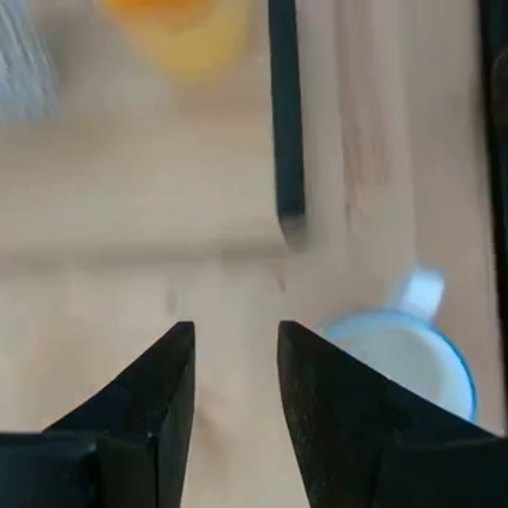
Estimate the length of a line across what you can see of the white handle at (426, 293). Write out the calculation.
Real size ≈ 2.7 cm
Opposite edges: (404, 284), (440, 299)
Apparent size = sqrt((440 - 404)^2 + (299 - 284)^2) = 39 px
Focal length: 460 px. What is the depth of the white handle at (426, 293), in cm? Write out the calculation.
Distance = focal length * real size / apparent size = 460 * 2.7 / 39 = 31.8 cm
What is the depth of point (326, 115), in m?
0.349
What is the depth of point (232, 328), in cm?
36.0
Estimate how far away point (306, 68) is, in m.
0.355
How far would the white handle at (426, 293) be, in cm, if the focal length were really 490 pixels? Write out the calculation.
Distance = focal length * real size / apparent size = 490 * 2.7 / 39 = 33.9 cm
